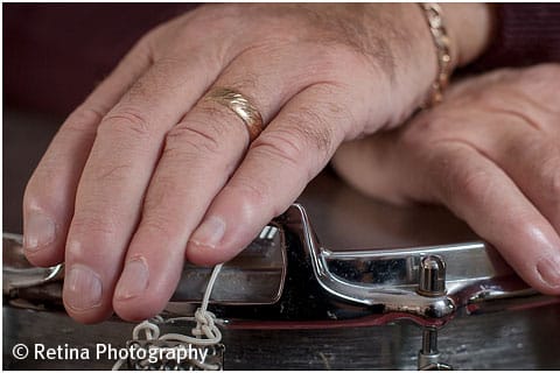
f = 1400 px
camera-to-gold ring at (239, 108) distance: 453 mm
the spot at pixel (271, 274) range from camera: 425 mm
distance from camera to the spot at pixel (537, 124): 525 mm
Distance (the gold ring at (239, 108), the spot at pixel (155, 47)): 78 mm
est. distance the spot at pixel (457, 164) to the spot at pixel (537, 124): 49 mm
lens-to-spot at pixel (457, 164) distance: 491 mm
